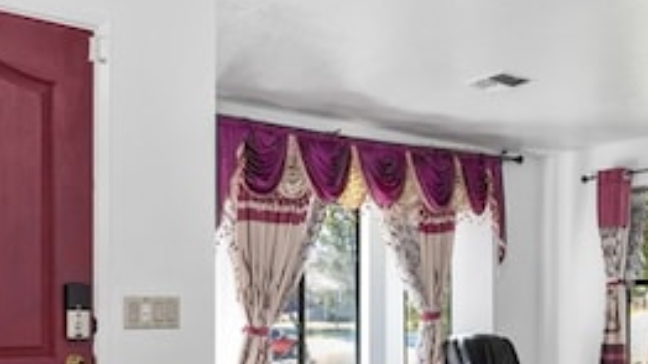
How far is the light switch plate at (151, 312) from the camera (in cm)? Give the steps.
Endpoints: (122, 312), (181, 312)
Physical size ≈ 19.7 cm
Apparent size = 181 - 122 = 59 px
Focal length ≈ 800 px
Distance = focal length * physical size / apparent size = 800 * 19.7 / 59 = 267.1 cm
